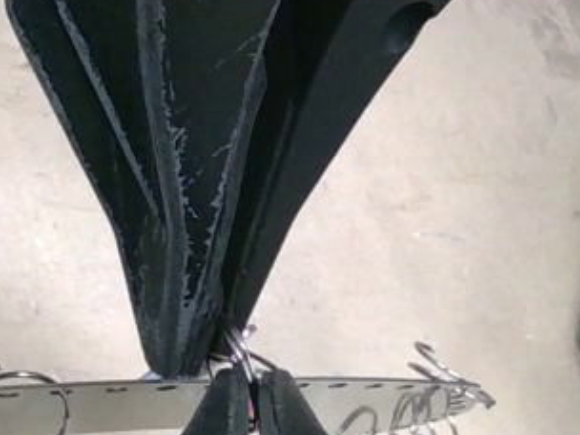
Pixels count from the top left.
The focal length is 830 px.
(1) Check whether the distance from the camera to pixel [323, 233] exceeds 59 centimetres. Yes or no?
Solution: no
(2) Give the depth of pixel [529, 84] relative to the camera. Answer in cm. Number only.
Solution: 50.7
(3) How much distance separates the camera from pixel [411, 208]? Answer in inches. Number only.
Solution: 16.9
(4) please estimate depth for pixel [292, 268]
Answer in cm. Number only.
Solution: 38.6
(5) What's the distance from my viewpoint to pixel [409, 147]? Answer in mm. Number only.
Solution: 447
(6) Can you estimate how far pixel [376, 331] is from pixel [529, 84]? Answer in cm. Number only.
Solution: 20.6
